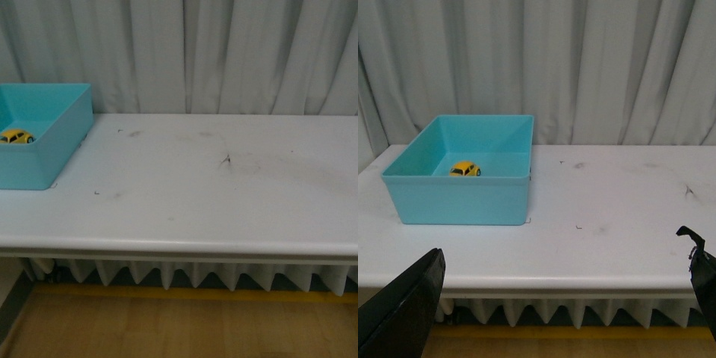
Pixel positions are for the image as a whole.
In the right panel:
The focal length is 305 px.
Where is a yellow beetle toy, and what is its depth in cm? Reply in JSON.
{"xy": [466, 170], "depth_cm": 61.7}
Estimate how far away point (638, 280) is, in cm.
42.2
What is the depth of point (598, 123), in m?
0.727
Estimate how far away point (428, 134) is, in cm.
65.3
